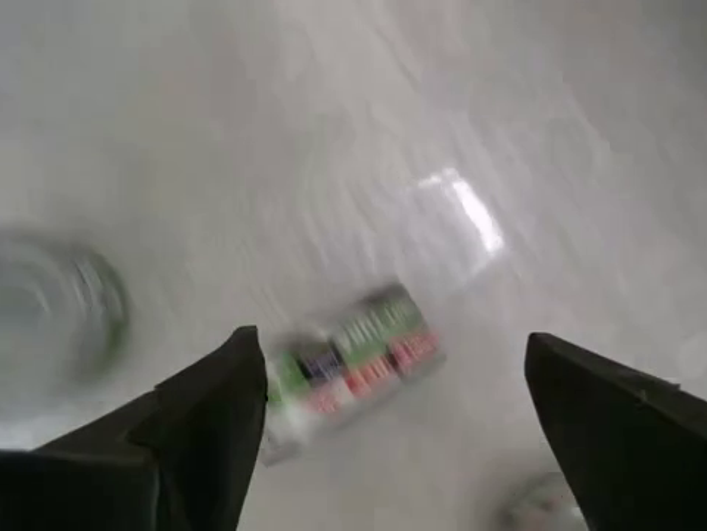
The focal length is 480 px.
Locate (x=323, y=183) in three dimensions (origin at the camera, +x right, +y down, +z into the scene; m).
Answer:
(-0.015, -0.042, 0.246)

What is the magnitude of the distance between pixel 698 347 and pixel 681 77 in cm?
13.3

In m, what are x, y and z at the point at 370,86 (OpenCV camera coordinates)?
(0.009, -0.093, 0.248)

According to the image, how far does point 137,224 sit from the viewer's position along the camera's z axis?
253 millimetres

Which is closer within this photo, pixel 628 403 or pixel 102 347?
pixel 628 403

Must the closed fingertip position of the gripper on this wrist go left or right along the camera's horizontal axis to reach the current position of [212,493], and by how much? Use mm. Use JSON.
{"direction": "left", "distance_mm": 34}

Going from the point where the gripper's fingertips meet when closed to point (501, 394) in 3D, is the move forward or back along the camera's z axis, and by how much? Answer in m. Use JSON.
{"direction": "forward", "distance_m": 0.121}

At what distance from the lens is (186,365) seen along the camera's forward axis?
24.5cm

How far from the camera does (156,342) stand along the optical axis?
247 millimetres

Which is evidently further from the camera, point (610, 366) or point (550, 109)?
point (550, 109)

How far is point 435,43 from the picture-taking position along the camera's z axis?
9.73 inches

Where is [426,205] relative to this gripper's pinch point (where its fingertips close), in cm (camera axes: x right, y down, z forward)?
(2.5, -4.9, 13.2)

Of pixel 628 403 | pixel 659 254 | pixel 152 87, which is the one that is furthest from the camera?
pixel 152 87

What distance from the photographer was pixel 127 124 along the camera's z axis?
258 mm

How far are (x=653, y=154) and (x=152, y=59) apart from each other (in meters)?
0.27

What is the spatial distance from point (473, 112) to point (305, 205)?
0.10m

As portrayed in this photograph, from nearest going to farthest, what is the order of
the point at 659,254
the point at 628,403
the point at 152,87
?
the point at 628,403 < the point at 659,254 < the point at 152,87

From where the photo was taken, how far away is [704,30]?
23.6 centimetres

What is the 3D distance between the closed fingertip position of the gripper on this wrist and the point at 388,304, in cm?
12.9

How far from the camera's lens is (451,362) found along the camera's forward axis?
0.765 feet

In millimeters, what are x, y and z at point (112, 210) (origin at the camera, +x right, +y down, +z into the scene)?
(-128, -29, 255)

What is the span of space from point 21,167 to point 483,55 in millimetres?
256

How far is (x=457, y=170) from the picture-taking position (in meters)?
0.24

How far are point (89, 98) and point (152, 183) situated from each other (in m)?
0.06

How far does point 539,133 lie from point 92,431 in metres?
0.24

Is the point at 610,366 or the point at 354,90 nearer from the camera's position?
the point at 610,366

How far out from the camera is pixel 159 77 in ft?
0.85
